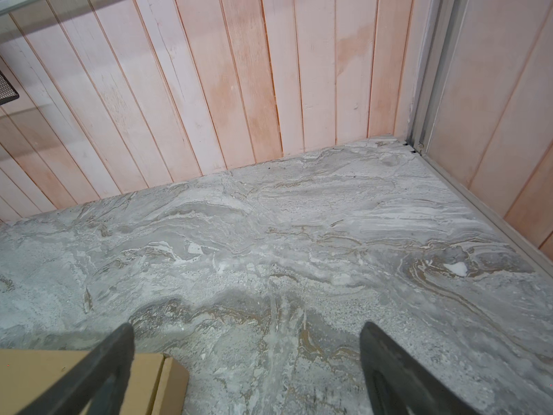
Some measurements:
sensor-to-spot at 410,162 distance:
18.0 inches
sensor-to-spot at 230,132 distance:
19.9 inches
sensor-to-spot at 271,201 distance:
17.5 inches
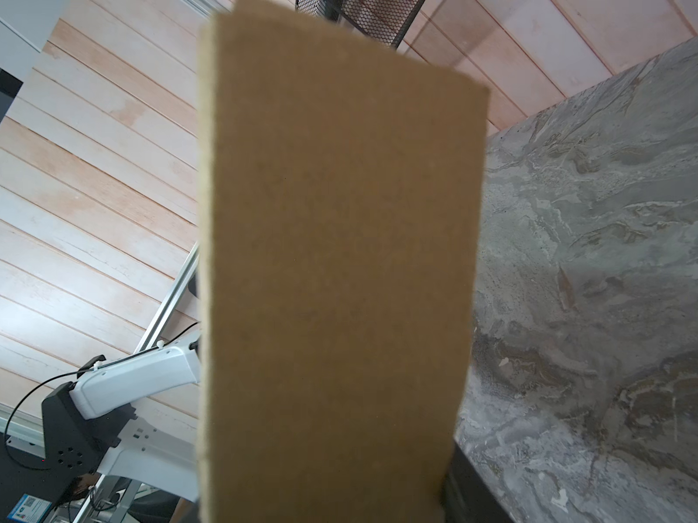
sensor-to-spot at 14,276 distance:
26.1 inches
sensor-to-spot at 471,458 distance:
12.0 inches
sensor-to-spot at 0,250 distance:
25.6 inches
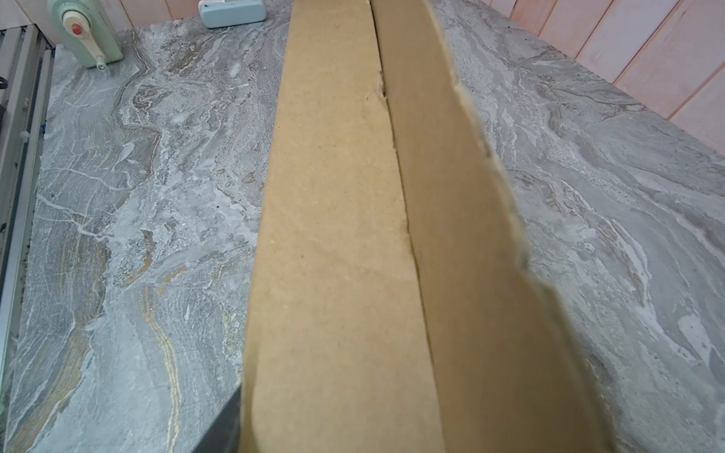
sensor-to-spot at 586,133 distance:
15.3 inches
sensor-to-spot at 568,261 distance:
11.6 inches
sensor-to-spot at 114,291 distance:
9.9 inches
